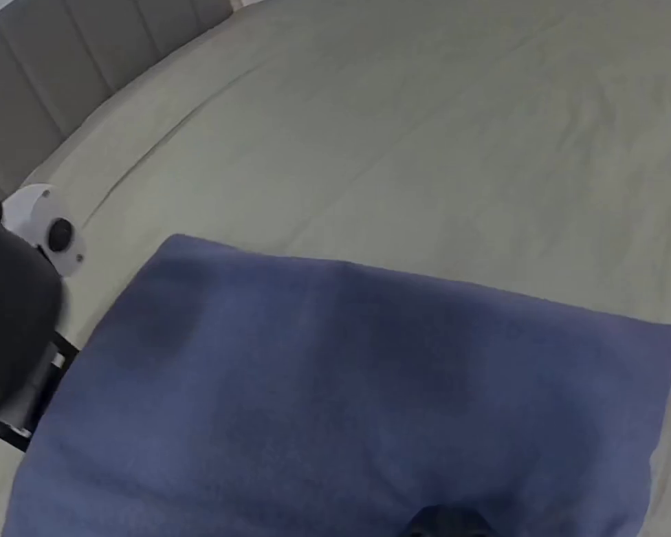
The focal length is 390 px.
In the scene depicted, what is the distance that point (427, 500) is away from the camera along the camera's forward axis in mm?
104

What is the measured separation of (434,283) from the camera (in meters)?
0.147

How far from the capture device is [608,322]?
0.369ft

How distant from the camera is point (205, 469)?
0.135 m

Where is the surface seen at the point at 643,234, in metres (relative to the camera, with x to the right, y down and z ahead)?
(0.133, -0.022, 0.136)

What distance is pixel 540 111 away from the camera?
21.7 cm

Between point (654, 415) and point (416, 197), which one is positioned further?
point (416, 197)

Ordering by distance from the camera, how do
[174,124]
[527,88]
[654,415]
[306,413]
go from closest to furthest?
[654,415] → [306,413] → [527,88] → [174,124]

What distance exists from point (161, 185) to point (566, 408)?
0.309m

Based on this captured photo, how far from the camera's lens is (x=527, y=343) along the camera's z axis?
117mm

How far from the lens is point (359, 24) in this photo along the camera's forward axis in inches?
17.75

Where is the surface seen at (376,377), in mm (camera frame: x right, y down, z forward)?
(14, 38, 133)

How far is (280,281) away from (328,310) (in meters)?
0.030

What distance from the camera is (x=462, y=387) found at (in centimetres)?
11.8

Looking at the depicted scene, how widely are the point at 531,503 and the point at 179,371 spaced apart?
0.150m

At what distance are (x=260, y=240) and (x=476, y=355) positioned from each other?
0.128 m

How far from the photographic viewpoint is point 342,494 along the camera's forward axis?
115mm

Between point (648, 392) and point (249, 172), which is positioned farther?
point (249, 172)

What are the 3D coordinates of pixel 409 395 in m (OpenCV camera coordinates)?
(0.024, 0.042, 0.124)

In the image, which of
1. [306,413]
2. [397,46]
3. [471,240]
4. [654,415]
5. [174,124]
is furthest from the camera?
[174,124]

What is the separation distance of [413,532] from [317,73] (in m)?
0.371

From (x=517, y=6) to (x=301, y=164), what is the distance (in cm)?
39.3

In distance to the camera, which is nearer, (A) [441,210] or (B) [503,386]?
(B) [503,386]
